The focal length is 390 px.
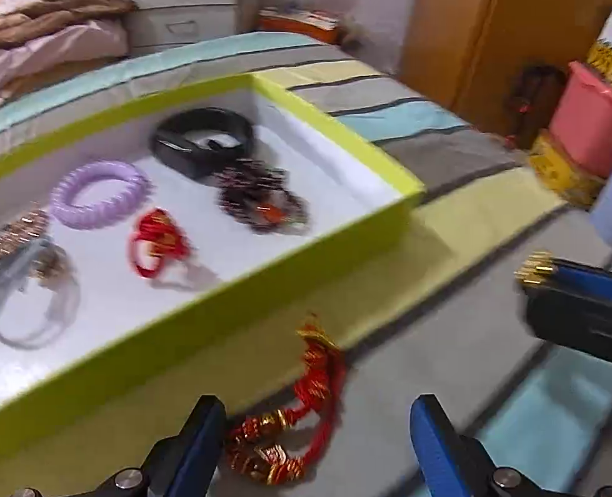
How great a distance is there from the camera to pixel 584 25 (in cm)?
65.2

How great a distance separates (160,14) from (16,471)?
1.305 metres

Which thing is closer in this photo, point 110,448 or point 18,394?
point 18,394

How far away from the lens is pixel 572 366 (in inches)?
5.66

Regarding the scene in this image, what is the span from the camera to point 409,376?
0.446 feet

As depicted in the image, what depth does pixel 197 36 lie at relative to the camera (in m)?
1.092

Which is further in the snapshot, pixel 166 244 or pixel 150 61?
pixel 150 61

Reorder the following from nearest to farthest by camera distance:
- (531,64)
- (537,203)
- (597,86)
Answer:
(537,203) → (597,86) → (531,64)

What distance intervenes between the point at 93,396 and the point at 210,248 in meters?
0.083

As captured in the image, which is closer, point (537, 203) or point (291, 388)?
point (291, 388)

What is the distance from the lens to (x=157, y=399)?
0.393 ft

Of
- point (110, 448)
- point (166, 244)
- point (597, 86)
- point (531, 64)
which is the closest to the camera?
point (110, 448)

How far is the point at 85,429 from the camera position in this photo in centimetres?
10.7

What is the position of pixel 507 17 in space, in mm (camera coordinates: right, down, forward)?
(448, -558, 684)

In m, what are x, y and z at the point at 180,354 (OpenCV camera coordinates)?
(-0.044, 0.036, 0.126)

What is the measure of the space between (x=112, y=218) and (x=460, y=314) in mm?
172

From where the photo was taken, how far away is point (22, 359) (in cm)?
11.9

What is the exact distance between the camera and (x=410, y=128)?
26.9 cm

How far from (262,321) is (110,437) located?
0.073m

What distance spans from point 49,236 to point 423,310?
185 mm

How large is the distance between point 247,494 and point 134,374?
0.055 m

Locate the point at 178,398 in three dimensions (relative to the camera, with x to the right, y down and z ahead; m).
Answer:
(-0.045, 0.051, 0.121)

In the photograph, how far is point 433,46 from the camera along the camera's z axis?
1042mm
